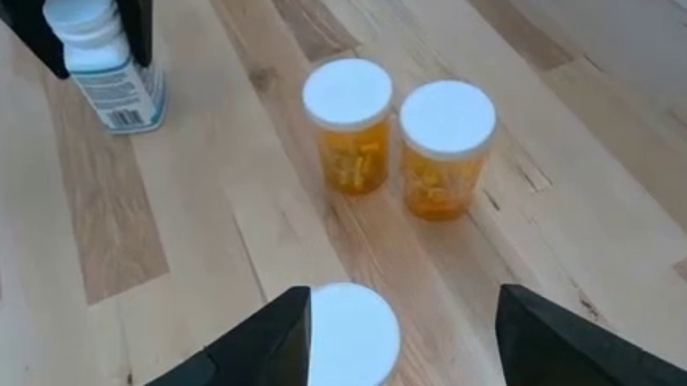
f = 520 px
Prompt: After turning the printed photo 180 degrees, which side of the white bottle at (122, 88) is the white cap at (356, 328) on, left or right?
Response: Left

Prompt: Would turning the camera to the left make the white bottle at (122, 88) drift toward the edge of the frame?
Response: No

